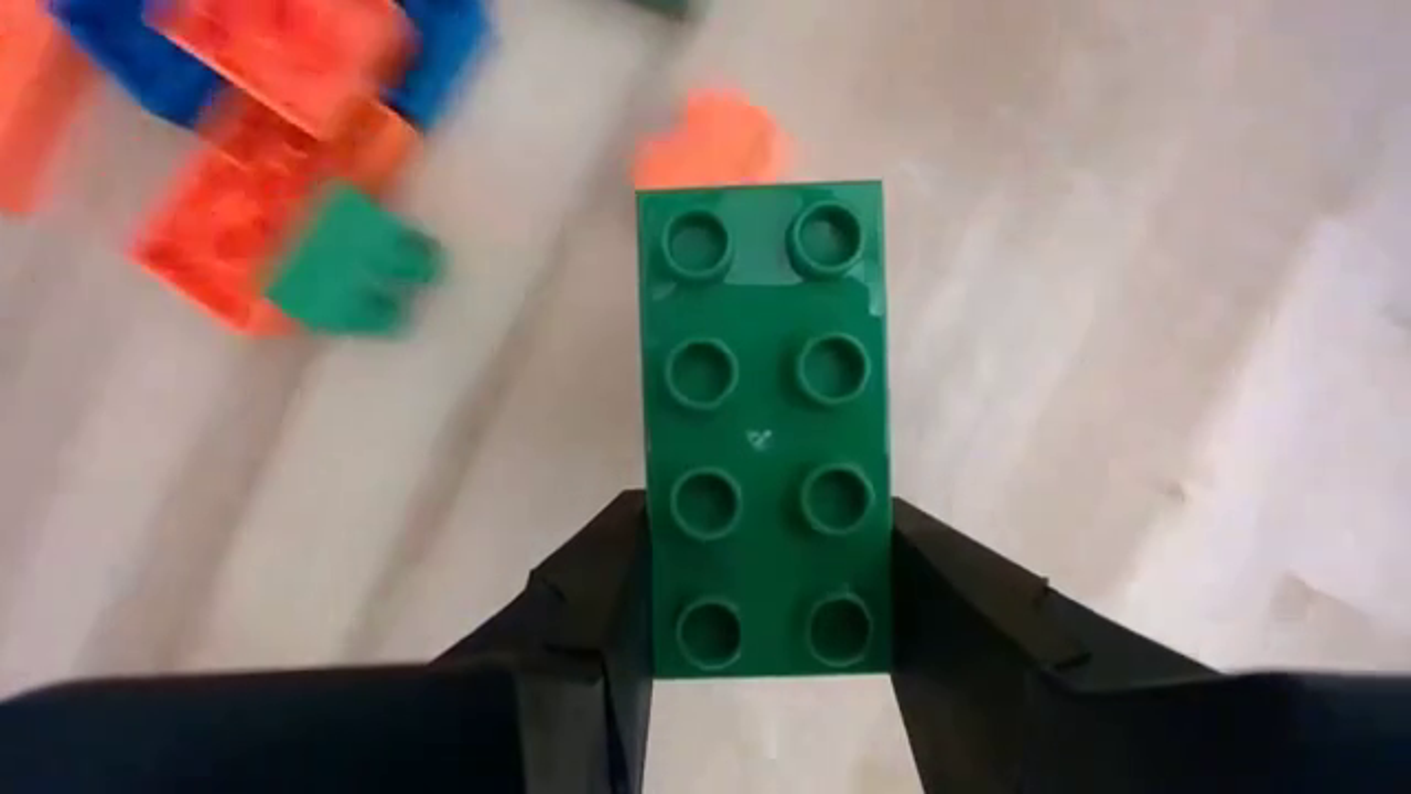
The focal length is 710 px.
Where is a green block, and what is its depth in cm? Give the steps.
Pixel: (761, 283)
Endpoints: (759, 188), (774, 673)
Size in pixels = √((774 − 759)² + (673 − 188)²) = 485 px
Actual size ≈ 6.2 cm
Depth = focal length × actual size ÷ size in pixels = 710 × 6.2 ÷ 485 = 9.1 cm
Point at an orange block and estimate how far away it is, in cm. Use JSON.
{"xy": [311, 54], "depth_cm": 14.7}
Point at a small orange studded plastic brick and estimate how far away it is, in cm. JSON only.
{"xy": [208, 245], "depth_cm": 16.6}
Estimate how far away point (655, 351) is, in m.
0.09
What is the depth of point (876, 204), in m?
0.09
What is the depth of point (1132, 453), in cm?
20.9
